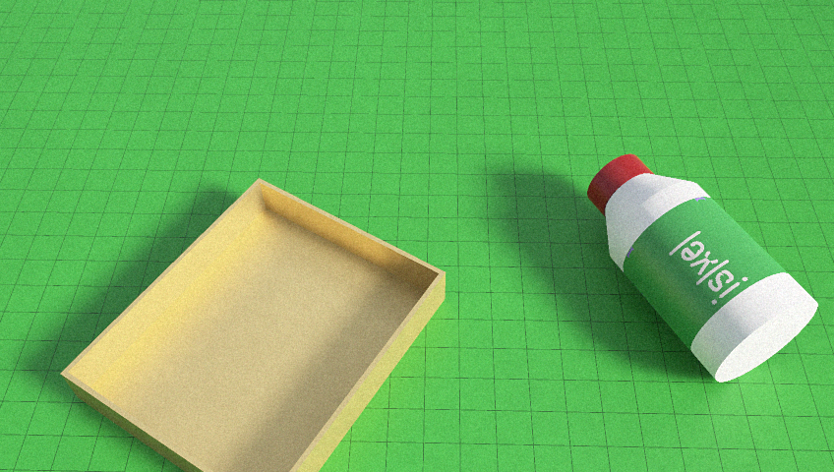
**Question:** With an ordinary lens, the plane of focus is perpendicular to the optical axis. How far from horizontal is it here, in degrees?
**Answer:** 38 deg

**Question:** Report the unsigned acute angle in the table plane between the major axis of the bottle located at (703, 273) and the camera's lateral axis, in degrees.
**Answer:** 62 deg

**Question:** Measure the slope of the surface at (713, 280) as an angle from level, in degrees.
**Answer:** 32 deg

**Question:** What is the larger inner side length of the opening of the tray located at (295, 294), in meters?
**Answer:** 0.12 m

